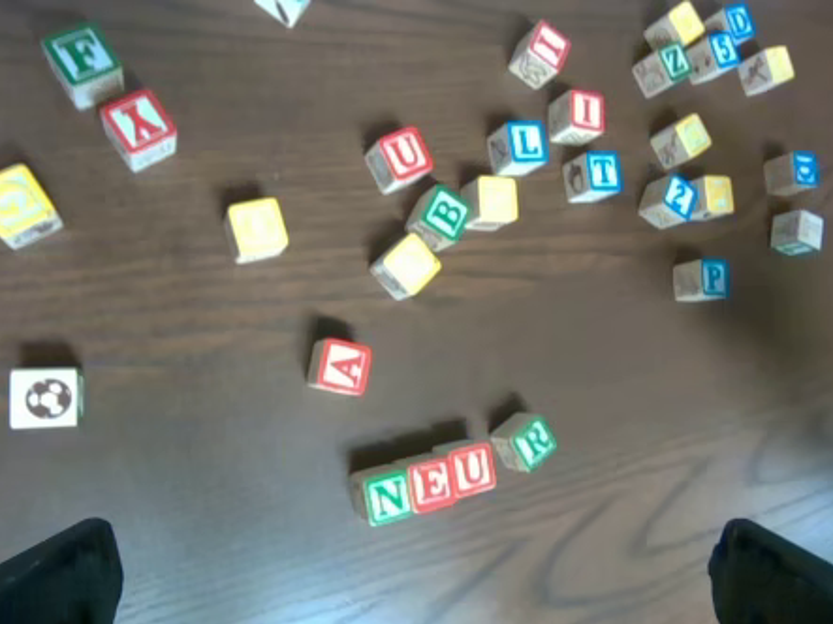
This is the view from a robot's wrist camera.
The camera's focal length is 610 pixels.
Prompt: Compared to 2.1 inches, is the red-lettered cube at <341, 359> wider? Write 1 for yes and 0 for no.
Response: 0

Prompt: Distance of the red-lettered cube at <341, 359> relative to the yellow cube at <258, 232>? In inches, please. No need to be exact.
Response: 4

